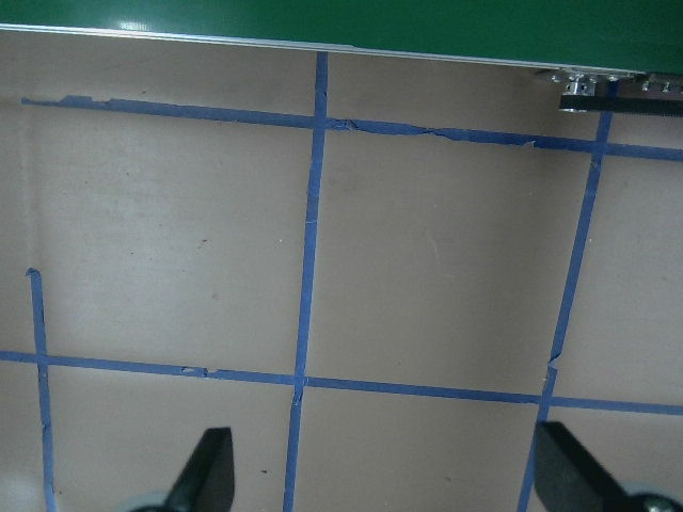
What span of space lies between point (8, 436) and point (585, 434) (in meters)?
0.576

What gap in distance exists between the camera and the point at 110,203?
435 mm

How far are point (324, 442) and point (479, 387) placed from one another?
161 millimetres

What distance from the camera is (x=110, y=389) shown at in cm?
48.0

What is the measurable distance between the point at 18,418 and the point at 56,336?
0.102m

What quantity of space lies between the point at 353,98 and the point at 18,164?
0.294 metres

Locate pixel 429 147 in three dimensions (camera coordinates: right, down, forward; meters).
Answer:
(0.073, -0.092, 0.421)

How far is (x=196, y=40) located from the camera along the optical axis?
33.4 cm

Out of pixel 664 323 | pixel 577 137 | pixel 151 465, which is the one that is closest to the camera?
pixel 577 137

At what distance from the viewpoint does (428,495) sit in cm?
50.7

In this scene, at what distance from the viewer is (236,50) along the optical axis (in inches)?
15.85

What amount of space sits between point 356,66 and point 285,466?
0.386 metres

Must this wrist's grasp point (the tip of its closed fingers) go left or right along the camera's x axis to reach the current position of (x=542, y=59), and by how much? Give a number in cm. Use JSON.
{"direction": "right", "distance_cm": 12.2}

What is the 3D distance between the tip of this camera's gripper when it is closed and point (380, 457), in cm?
36.7

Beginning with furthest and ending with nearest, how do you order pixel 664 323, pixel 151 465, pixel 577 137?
pixel 151 465 > pixel 664 323 > pixel 577 137

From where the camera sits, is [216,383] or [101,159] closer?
[101,159]

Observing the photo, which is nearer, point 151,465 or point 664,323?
point 664,323

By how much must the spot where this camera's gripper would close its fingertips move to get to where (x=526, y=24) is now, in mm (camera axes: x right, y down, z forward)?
(110, -213, 170)

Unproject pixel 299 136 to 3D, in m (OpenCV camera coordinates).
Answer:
(-0.038, -0.102, 0.419)

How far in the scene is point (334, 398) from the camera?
481mm

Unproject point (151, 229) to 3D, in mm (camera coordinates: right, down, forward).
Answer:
(-171, -23, 440)

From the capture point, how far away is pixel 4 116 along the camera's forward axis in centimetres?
41.7

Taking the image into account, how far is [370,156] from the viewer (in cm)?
42.3

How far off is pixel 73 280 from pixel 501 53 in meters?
0.404

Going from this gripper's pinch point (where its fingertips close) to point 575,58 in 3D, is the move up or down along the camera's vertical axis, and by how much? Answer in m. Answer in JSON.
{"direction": "up", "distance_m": 0.191}

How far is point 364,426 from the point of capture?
48.8 cm
